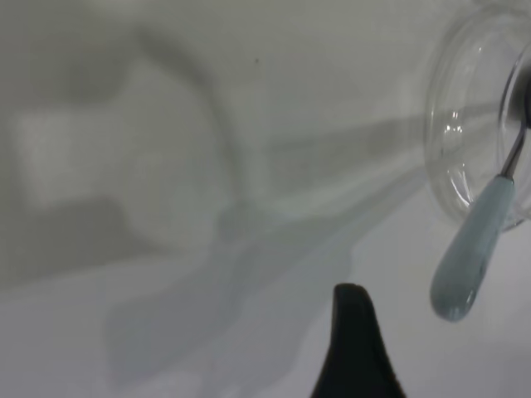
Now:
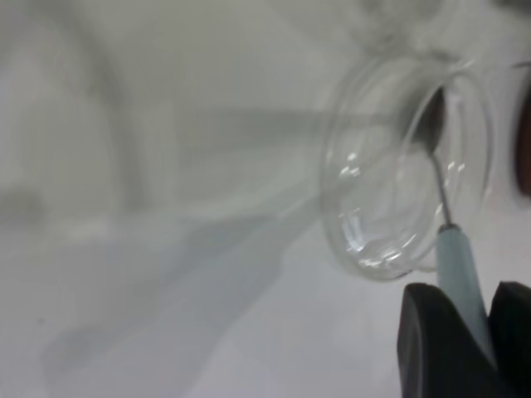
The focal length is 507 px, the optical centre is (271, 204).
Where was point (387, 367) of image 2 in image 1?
[504, 315]
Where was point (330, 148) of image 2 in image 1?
[433, 109]
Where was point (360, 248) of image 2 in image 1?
[469, 201]
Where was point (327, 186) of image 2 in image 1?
[432, 145]
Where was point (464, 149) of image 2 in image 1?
out of view
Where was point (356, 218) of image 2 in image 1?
[463, 173]
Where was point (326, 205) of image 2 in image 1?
[433, 162]
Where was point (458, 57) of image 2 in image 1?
out of view
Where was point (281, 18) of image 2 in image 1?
out of view
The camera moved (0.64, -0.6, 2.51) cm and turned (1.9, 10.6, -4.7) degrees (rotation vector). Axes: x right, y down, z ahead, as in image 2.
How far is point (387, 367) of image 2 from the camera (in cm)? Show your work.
In image 1: (504, 315)
Lens distortion: small
With the camera's turn undone = (504, 315) rotated by (-1.9, -10.6, 4.7) degrees = (390, 339)
Disparity in y = 339 - 367 = -28 px
Pixels from centre = 339 - 204 = 135 px
Depth = (focal length × move down - pixels from centre × move ahead) / disparity = (507 × (-0.6) - 135 × 2.51) / (-28) = (-304.2 - 338.85) / (-28) = -643.05 / (-28) = 23.0 cm
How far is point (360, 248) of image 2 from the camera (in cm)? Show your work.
In image 1: (469, 201)
Lens distortion: small
With the camera's turn undone = (469, 201) rotated by (-1.9, -10.6, 4.7) degrees = (366, 229)
Disparity in y = 229 - 248 = -19 px
Pixels from centre = 229 - 204 = 25 px
Depth = (focal length × move down - pixels from centre × move ahead) / disparity = (507 × (-0.6) - 25 × 2.51) / (-19) = (-304.2 - 62.75) / (-19) = -366.95 / (-19) = 19.3 cm
